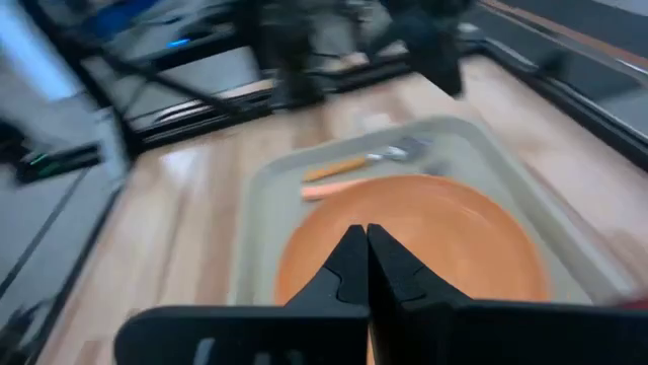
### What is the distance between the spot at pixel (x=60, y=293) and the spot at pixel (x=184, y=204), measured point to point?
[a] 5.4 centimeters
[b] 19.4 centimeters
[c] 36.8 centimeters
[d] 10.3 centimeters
[b] 19.4 centimeters

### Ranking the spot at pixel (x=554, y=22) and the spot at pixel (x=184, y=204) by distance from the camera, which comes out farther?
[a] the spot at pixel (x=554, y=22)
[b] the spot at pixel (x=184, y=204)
[a] the spot at pixel (x=554, y=22)

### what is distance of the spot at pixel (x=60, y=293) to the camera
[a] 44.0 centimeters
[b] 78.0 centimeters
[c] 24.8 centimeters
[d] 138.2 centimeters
[a] 44.0 centimeters

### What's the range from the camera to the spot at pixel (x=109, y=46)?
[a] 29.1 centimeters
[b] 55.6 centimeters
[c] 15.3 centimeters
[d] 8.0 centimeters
[b] 55.6 centimeters

